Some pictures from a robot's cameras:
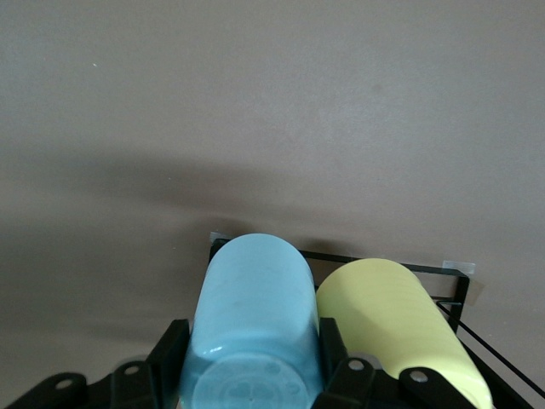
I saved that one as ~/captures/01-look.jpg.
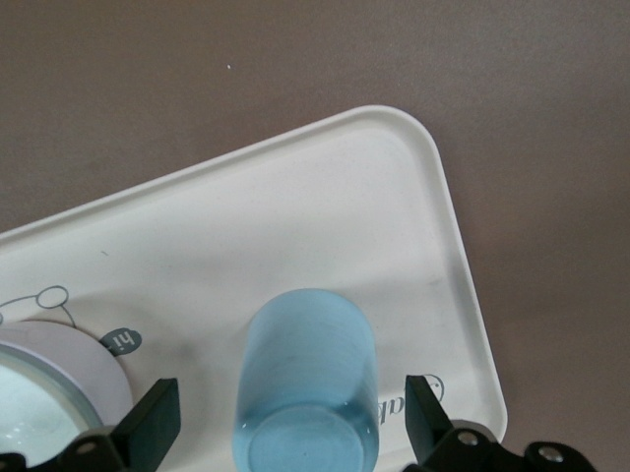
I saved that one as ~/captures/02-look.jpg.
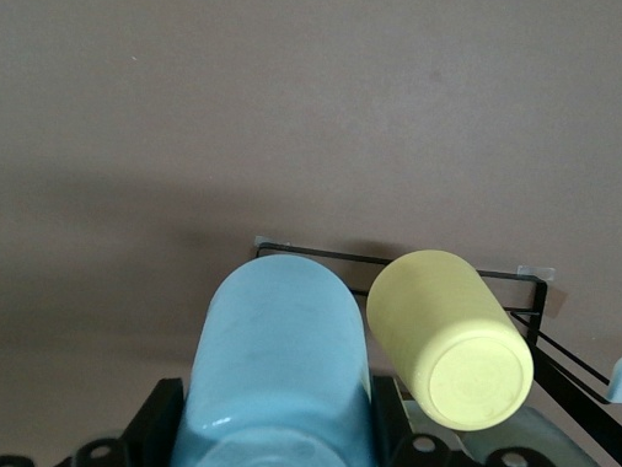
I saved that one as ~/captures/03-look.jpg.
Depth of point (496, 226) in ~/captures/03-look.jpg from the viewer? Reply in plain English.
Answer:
The distance from the camera to point (496, 226) in ~/captures/03-look.jpg is 37.3cm.
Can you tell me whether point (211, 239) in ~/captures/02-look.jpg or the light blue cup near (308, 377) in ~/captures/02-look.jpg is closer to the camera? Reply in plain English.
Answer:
Comparing point (211, 239) in ~/captures/02-look.jpg with the light blue cup near (308, 377) in ~/captures/02-look.jpg, the nearer to the camera is the light blue cup near (308, 377) in ~/captures/02-look.jpg.
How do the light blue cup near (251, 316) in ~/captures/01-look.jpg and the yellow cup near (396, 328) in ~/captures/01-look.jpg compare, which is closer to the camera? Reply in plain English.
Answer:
When the light blue cup near (251, 316) in ~/captures/01-look.jpg and the yellow cup near (396, 328) in ~/captures/01-look.jpg are compared by distance to the camera, the closer is the light blue cup.
